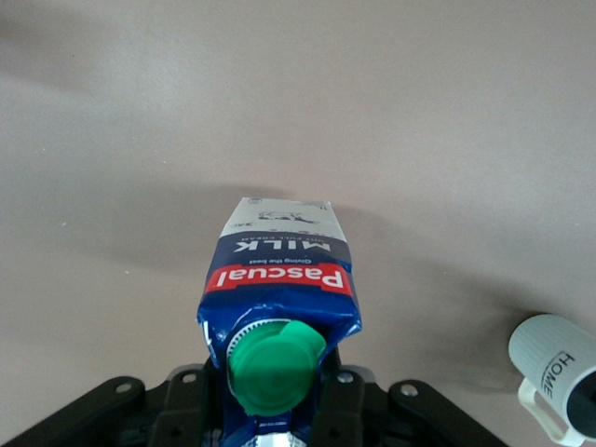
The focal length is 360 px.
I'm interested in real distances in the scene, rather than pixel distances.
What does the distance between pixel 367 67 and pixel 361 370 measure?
1.007 feet

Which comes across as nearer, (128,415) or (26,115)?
(128,415)

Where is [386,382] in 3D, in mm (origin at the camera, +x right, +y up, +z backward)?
(101, -182, -423)

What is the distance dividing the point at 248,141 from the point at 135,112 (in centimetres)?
11.7

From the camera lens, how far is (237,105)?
1.177ft

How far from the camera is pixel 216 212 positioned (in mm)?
383

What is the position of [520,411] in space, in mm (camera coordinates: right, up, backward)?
(263, -220, -429)

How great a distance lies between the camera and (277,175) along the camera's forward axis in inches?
14.69

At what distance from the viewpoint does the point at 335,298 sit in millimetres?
128

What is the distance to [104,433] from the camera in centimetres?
10.2

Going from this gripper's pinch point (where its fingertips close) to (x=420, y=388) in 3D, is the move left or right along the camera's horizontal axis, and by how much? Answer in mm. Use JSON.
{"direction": "right", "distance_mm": 46}

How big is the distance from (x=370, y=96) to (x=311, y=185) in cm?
10.5

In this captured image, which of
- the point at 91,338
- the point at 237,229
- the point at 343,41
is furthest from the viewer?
the point at 91,338

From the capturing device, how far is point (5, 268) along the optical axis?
0.401m

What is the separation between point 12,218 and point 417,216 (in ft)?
1.429

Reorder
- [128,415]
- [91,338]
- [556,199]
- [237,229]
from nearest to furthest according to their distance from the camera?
[128,415] → [237,229] → [556,199] → [91,338]

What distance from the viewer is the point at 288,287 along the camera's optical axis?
131 mm

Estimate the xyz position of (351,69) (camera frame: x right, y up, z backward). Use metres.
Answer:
(0.049, 0.154, -0.349)

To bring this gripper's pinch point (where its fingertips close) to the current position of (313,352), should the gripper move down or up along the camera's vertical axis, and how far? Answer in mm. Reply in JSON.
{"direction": "up", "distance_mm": 20}

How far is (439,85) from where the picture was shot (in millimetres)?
351

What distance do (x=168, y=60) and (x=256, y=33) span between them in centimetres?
9.0

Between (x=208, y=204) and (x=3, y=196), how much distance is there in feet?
0.724

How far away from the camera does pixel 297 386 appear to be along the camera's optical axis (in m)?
0.120

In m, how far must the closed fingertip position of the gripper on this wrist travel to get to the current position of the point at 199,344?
0.284

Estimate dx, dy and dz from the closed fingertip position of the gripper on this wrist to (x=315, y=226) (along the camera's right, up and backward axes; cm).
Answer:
(1.8, 6.3, -2.8)

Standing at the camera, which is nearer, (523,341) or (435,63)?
(435,63)

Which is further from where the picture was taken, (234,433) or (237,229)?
(237,229)
